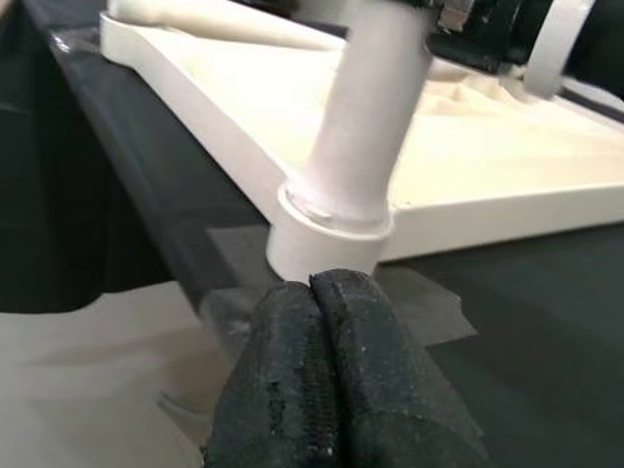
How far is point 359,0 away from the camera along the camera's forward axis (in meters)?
0.19

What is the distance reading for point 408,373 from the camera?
0.07 meters

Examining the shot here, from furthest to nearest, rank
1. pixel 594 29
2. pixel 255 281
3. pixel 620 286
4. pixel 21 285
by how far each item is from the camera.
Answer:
1. pixel 21 285
2. pixel 620 286
3. pixel 255 281
4. pixel 594 29

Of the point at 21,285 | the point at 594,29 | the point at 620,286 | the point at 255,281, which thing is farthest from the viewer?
the point at 21,285

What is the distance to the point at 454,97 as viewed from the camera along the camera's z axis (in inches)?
22.70

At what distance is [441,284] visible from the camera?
0.27 metres

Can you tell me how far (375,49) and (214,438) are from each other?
163mm

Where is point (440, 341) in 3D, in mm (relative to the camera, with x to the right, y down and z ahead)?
(55, 46, 228)

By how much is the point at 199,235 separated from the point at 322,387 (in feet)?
0.69

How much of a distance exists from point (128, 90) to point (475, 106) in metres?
0.35

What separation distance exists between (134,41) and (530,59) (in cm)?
35.5

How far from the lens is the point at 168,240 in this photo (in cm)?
26.4

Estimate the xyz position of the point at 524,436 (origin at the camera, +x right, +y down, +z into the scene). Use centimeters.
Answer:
(8.1, 7.8, 20.6)

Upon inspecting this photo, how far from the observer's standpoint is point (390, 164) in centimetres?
21.1

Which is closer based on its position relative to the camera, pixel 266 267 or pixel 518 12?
pixel 518 12

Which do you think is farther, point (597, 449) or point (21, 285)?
point (21, 285)

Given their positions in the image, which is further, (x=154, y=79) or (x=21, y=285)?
(x=21, y=285)

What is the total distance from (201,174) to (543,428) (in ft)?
0.73

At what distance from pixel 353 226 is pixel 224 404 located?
0.502 feet

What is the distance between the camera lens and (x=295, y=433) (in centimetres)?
6.0

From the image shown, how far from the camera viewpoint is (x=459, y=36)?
184mm

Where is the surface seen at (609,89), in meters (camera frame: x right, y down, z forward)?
(0.094, -0.046, 0.172)

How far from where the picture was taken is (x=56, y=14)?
574mm
